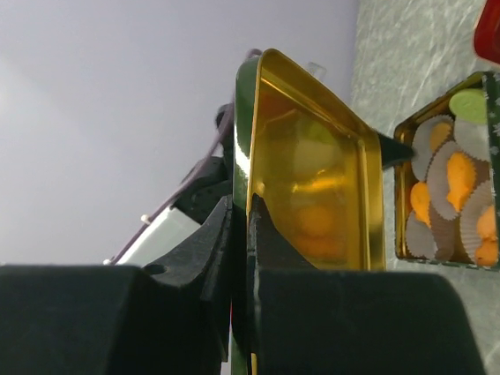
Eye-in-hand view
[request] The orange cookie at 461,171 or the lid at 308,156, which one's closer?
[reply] The lid
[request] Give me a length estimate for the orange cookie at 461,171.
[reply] Approximately 5.9 centimetres
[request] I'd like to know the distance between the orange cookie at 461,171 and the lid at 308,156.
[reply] Approximately 24.7 centimetres
